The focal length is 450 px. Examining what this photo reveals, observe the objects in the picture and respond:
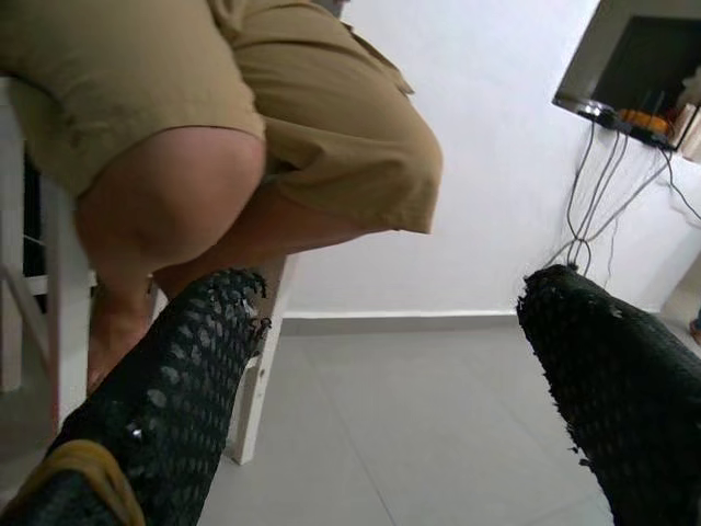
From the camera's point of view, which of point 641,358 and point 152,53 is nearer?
point 641,358

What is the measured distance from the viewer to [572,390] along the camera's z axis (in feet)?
0.265

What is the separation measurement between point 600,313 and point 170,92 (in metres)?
0.300

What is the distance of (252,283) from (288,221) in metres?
0.496

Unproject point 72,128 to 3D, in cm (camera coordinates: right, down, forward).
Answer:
(-19.3, -9.1, 31.9)

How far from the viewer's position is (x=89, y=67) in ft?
1.018

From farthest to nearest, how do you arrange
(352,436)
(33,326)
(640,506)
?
(352,436) → (33,326) → (640,506)

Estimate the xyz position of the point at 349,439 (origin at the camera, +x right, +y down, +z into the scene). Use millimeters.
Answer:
(14, 434, 1051)

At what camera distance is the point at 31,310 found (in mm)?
687

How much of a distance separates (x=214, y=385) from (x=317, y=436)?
3.398ft

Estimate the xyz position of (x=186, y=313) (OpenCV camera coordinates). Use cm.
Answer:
(-2.6, 1.0, 7.5)

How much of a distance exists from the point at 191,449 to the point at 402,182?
0.465m

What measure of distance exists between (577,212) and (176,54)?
1610mm

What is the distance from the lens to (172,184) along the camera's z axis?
0.302 m

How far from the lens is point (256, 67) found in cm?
53.1

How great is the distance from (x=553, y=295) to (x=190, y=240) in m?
0.298

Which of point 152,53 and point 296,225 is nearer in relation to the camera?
point 152,53

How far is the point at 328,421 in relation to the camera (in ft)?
3.556

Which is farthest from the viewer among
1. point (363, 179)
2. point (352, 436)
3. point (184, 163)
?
point (352, 436)

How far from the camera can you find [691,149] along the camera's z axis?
1.768 meters

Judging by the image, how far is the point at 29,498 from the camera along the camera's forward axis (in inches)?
2.06

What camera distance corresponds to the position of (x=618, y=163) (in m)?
1.567

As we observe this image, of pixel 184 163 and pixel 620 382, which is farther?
pixel 184 163
